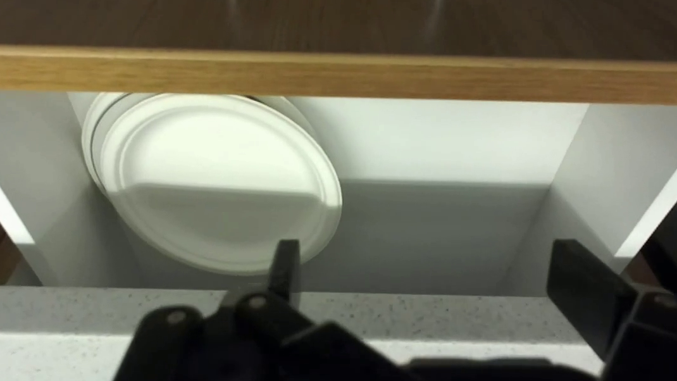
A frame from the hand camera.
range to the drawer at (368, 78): 0.18 m
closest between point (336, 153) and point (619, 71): point (619, 71)
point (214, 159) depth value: 0.33 m
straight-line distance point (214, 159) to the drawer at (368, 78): 0.18 m
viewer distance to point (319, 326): 0.10 m
